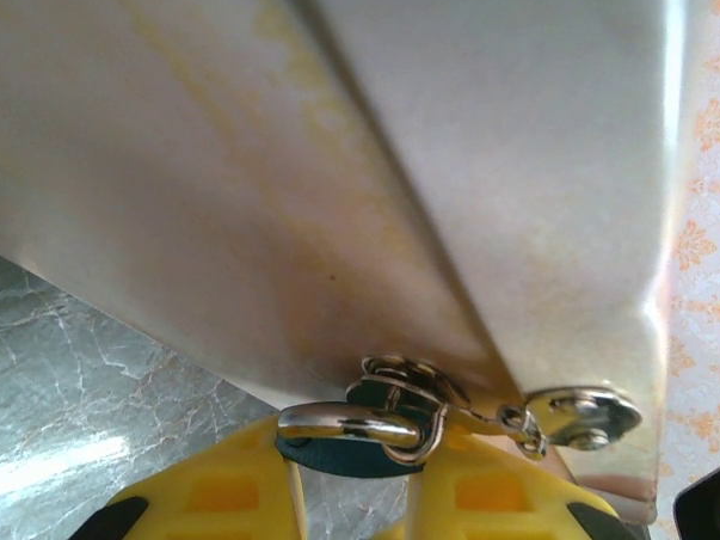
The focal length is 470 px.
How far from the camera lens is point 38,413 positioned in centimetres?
11.4

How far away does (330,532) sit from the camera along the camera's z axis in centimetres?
22.5

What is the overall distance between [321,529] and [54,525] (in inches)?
5.07

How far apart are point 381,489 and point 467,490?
0.206m

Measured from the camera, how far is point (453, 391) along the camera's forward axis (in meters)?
0.072

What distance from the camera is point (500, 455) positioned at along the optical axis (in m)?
0.076

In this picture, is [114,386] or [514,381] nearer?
[514,381]

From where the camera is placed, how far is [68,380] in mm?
118

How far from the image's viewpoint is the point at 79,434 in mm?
123

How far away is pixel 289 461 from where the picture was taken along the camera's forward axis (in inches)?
2.92

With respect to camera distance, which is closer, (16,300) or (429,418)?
(429,418)

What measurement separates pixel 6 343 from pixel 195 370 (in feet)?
0.178

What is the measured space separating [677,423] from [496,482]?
25.90 inches

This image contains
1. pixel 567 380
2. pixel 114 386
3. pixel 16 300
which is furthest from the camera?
pixel 114 386

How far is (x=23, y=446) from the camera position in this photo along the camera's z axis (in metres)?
0.112

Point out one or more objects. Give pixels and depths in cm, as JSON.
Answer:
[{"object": "teal padlock", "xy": [330, 450], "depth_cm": 7.2}]

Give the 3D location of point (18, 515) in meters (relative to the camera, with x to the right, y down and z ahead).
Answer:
(-0.085, 0.061, 0.114)

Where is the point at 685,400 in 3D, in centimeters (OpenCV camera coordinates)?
(40.2, 16.1, 58.1)
